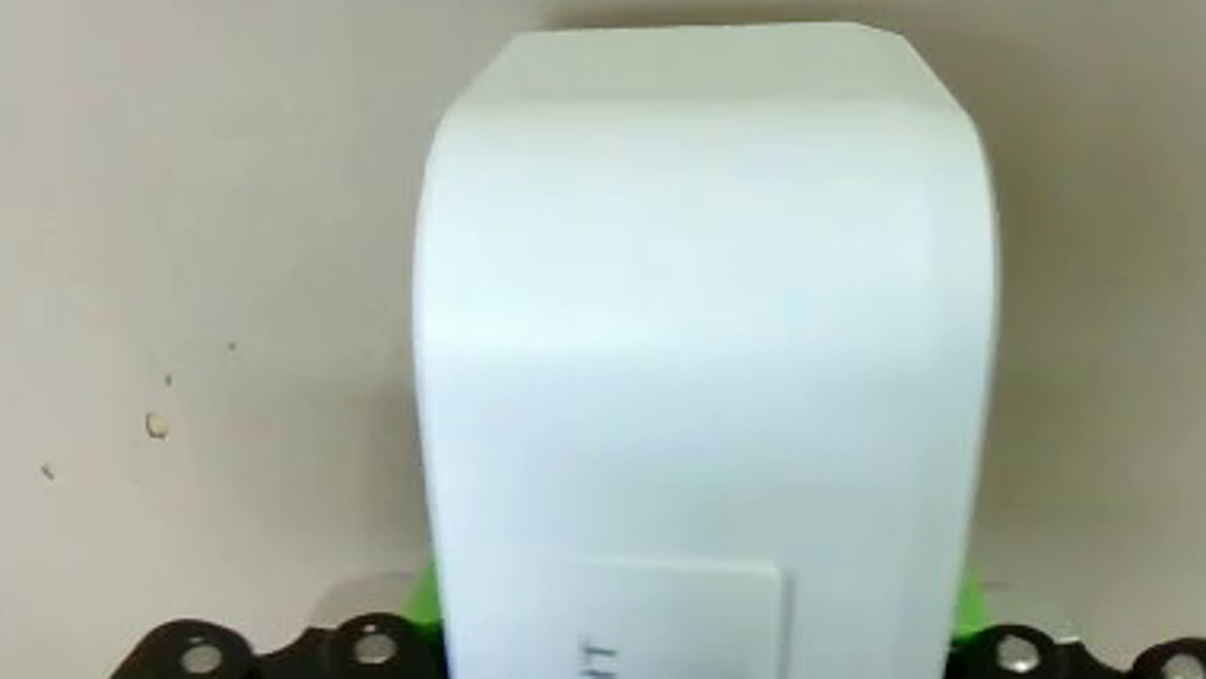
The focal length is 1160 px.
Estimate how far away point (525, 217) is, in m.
0.089
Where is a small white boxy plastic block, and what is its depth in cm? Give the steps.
Location: (709, 239)
Endpoints: (425, 463), (977, 446)
Apparent span = sqrt((977 - 425)^2 + (463 - 446)^2) = 552 px
True span ≈ 4.4 cm
Distance from the camera = focal length * true span / apparent span = 1160 * 4.4 / 552 = 9.2 cm
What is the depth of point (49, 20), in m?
0.158
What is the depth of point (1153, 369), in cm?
14.9
